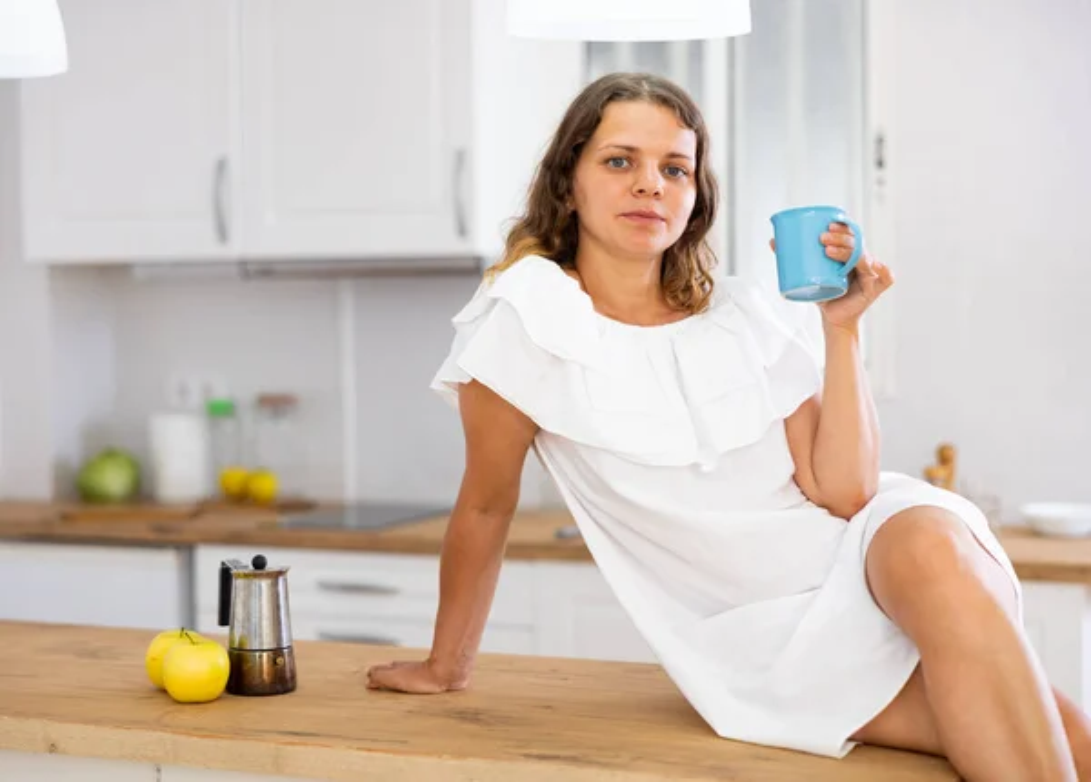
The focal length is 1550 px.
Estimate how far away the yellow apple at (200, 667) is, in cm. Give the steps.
Endpoints: (162, 671), (229, 671)
Actual size ~ 8.7 cm
Size in pixels = 229 - 162 = 67 px
Depth = focal length * actual size / size in pixels = 1550 * 8.7 / 67 = 201.3 cm
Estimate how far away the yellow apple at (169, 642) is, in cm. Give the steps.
Endpoints: (193, 630), (150, 682)
Actual size ~ 9.1 cm
Size in pixels = sqrt((193 - 150)**2 + (682 - 630)**2) = 67 px
Depth = focal length * actual size / size in pixels = 1550 * 9.1 / 67 = 210.5 cm
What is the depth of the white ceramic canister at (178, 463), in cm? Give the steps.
Endpoints: (177, 412), (181, 503)
Actual size ~ 24.3 cm
Size in pixels = sqrt((181 - 177)**2 + (503 - 412)**2) = 91 px
Depth = focal length * actual size / size in pixels = 1550 * 24.3 / 91 = 413.9 cm
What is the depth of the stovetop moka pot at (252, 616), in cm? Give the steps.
Endpoints: (257, 553), (269, 695)
Actual size ~ 19.1 cm
Size in pixels = sqrt((269 - 257)**2 + (695 - 553)**2) = 143 px
Depth = focal length * actual size / size in pixels = 1550 * 19.1 / 143 = 207.0 cm
